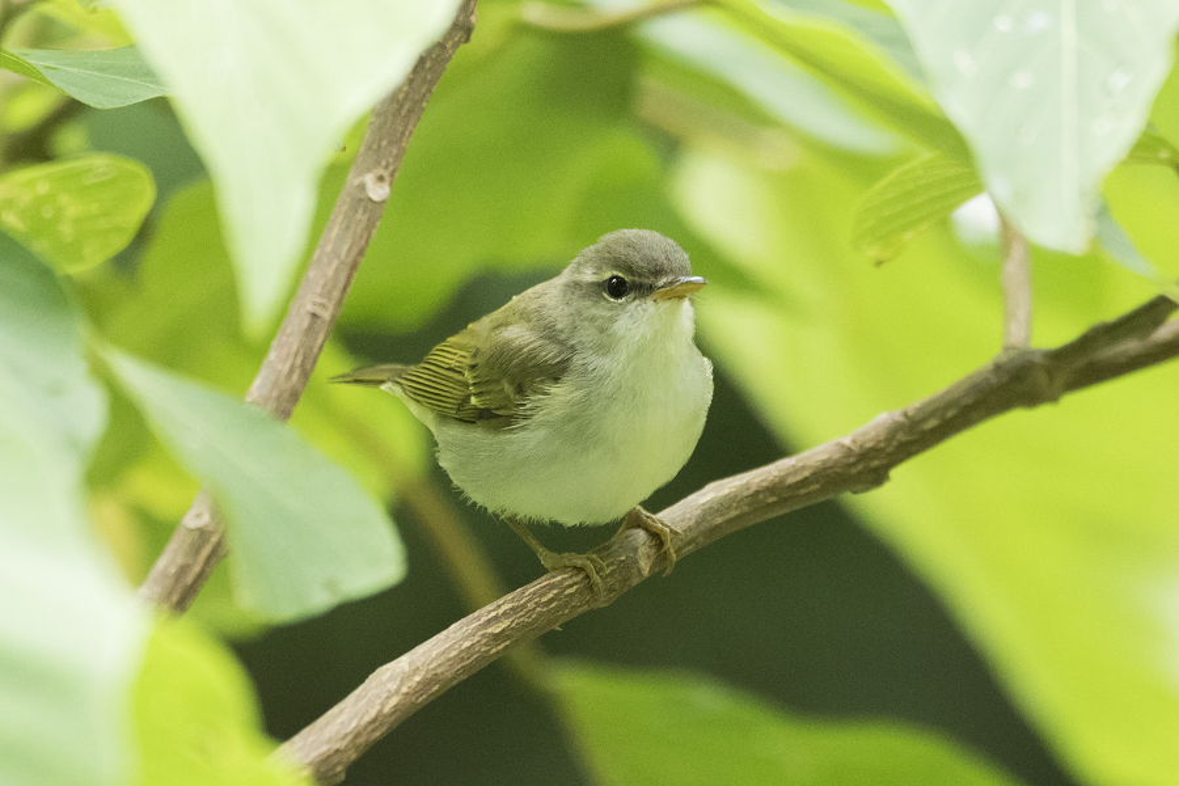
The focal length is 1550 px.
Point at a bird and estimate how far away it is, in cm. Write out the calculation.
Location: (570, 394)
Edges: (457, 486), (706, 282)
Apparent size = sqrt((706 - 457)^2 + (486 - 282)^2) = 322 px
True size ≈ 6.2 cm
Distance = focal length * true size / apparent size = 1550 * 6.2 / 322 = 29.8 cm
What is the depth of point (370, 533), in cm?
18.6
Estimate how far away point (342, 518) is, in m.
0.186
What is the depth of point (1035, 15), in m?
0.176
